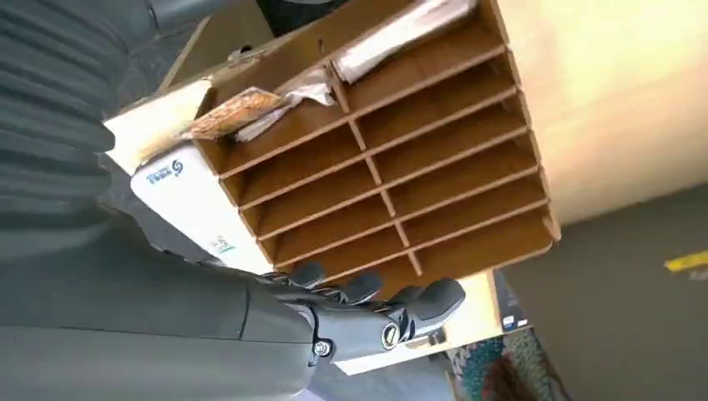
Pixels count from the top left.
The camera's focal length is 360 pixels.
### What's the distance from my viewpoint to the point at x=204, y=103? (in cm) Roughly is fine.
28

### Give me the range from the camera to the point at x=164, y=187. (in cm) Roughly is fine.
32

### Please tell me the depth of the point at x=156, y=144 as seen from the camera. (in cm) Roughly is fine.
32

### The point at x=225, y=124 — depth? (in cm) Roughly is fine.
25

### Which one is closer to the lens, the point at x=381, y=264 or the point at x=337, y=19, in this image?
point at x=337, y=19

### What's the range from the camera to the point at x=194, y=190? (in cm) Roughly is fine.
32

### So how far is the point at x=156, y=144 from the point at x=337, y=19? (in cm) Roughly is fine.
20

